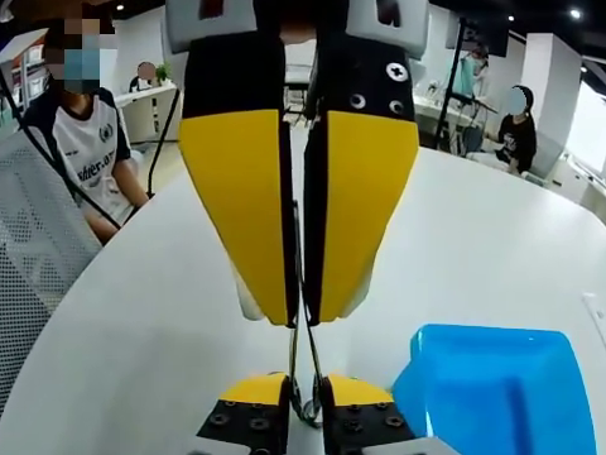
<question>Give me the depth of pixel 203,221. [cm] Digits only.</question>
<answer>25.9</answer>
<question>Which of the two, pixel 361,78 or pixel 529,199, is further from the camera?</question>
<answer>pixel 529,199</answer>
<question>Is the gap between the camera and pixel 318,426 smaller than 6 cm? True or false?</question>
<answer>false</answer>
